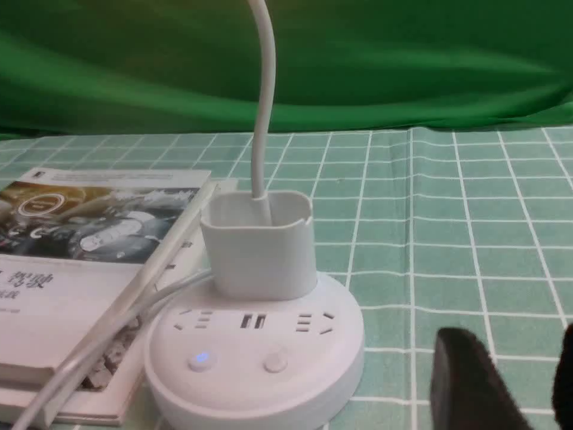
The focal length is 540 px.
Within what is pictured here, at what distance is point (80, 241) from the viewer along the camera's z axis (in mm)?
429

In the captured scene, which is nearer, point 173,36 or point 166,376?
point 166,376

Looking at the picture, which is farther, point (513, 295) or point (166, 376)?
point (513, 295)

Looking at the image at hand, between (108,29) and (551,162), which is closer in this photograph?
(551,162)

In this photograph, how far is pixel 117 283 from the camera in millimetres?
376

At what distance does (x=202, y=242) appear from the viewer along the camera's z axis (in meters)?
0.45

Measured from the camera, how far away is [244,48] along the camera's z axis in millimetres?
658

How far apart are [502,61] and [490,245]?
295 millimetres

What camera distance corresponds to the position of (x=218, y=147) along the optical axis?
0.66 m

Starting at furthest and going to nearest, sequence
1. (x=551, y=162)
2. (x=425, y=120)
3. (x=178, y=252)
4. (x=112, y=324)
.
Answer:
(x=425, y=120) > (x=551, y=162) > (x=178, y=252) > (x=112, y=324)

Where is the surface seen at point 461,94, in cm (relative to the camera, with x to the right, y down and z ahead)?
(21.2, -14.6, 65.1)

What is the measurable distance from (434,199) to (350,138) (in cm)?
17.0

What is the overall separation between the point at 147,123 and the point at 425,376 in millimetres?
506

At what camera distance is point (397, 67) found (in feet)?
2.11

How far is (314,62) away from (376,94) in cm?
8.4

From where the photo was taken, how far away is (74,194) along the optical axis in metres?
0.50

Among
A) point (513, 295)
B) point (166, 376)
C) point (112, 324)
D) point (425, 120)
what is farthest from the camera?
point (425, 120)

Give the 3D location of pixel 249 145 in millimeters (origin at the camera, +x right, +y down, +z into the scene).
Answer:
(-44, -83, 653)

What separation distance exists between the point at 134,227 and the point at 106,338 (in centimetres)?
12.0

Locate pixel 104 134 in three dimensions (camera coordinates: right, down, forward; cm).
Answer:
(-23.5, -10.4, 71.9)

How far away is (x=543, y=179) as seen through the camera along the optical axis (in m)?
0.52

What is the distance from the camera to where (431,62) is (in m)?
0.64
